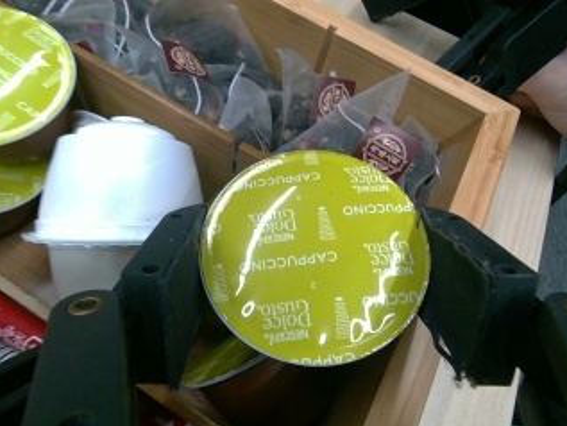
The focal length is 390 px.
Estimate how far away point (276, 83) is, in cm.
17.5
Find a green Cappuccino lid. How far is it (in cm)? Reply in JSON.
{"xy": [315, 253], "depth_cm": 8.3}
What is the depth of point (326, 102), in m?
0.158
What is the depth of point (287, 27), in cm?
16.2
